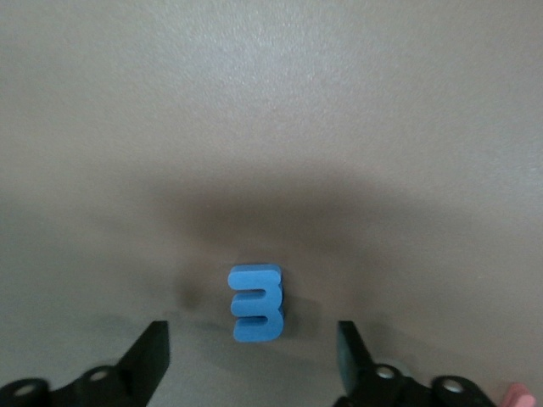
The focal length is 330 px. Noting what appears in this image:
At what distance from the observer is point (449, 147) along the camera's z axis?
0.465ft

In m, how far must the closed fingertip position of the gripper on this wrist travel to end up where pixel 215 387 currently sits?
0.038

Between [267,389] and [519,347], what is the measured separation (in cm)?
13.1

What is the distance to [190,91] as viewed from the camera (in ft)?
0.446

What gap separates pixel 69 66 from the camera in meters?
0.133

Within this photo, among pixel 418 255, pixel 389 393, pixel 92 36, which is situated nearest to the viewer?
pixel 389 393

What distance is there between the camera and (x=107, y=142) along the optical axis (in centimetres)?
14.0

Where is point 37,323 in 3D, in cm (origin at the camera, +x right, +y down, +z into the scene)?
(-11.7, 5.7, 16.1)

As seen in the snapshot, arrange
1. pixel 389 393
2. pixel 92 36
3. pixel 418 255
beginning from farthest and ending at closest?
pixel 418 255 > pixel 92 36 > pixel 389 393

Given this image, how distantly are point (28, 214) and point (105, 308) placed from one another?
2.20 inches

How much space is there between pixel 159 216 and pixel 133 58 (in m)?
0.067

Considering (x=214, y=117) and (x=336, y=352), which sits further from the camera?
(x=336, y=352)

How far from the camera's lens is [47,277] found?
6.11 inches

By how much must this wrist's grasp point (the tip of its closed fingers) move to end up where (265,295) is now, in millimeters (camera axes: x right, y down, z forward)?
(6, -22, -13)

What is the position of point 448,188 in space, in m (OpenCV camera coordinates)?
(0.078, -0.008, 0.146)

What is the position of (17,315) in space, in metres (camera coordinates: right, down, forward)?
(-0.126, 0.053, 0.160)

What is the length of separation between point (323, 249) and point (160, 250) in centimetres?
7.6

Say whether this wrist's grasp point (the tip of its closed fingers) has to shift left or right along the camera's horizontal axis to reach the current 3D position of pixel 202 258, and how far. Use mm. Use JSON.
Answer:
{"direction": "left", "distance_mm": 23}

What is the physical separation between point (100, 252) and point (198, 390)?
8.8 centimetres

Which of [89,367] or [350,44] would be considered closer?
[350,44]

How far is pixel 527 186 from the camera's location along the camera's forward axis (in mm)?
146

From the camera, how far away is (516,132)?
14.0cm

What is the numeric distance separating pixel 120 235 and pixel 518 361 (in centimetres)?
20.9

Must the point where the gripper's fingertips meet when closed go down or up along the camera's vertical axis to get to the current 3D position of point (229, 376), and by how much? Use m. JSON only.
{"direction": "down", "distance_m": 0.025}

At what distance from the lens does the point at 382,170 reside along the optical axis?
144 mm

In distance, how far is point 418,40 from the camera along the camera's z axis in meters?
0.131

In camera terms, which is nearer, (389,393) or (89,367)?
(389,393)
